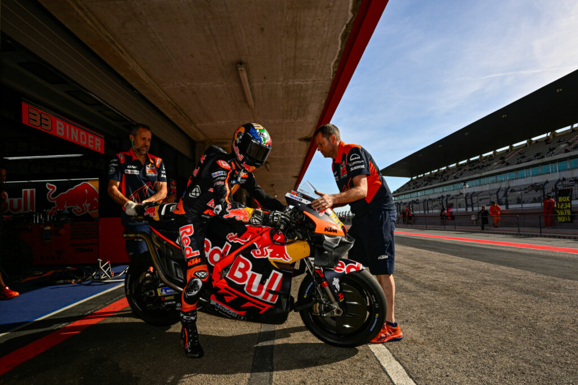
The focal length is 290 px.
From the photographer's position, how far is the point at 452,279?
15.9 ft

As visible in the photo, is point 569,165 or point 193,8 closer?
point 193,8

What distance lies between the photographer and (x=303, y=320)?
96.9 inches

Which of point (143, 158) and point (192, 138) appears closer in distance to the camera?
point (143, 158)

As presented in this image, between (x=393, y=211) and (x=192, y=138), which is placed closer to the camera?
(x=393, y=211)

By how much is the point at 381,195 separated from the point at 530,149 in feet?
151

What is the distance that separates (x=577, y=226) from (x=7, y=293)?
19800 mm

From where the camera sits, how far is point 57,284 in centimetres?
500

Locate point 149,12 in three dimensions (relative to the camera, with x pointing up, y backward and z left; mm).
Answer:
(2847, -4531, 2202)

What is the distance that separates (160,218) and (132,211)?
305mm

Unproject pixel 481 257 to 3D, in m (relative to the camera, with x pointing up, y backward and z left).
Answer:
(-1.63, -7.16, -4.80)

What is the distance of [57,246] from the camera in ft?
23.3

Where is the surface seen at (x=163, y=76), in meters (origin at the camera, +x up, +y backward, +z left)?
(2.62, -6.50, 2.83)

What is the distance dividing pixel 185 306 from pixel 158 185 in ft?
6.04

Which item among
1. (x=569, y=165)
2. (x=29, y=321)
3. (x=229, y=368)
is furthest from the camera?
(x=569, y=165)

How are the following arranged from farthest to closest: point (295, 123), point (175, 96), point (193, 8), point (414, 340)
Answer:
point (295, 123)
point (175, 96)
point (193, 8)
point (414, 340)

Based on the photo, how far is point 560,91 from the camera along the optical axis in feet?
79.8

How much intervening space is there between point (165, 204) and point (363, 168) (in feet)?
6.35

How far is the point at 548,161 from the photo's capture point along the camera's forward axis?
2923 cm

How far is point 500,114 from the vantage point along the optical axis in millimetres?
29609

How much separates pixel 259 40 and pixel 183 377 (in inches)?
211

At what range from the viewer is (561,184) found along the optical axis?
1802cm

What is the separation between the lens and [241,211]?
2289 mm
